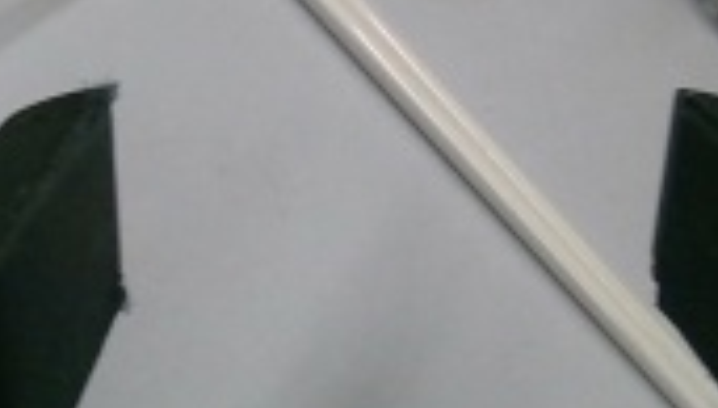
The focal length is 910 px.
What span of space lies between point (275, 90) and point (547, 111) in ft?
0.24

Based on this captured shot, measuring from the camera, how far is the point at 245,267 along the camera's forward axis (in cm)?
18.9

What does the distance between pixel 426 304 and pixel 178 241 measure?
5.3 cm

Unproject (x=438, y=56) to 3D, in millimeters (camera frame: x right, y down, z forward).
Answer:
(21, -40, 244)

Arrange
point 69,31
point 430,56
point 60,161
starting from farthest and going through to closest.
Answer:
point 430,56 > point 69,31 > point 60,161

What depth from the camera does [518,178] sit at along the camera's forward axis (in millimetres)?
221

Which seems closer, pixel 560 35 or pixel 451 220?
pixel 451 220

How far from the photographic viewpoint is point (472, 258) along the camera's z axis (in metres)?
0.20

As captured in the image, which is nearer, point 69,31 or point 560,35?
point 69,31

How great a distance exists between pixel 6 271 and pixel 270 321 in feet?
0.39

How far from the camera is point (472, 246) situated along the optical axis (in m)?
0.21

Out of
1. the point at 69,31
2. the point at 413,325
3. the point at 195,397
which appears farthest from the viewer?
the point at 69,31

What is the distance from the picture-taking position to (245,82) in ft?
0.73

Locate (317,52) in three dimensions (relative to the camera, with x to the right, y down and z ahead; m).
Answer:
(-0.011, -0.039, 0.234)

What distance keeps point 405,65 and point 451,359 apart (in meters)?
0.08

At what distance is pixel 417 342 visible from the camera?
0.19m

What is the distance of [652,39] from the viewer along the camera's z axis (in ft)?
0.88

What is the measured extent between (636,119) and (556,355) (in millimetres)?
80

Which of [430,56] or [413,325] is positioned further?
[430,56]

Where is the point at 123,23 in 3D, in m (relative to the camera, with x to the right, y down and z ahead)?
(-0.060, -0.046, 0.225)

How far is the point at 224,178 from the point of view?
202mm

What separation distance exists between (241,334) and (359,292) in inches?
1.05

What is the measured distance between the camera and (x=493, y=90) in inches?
9.42
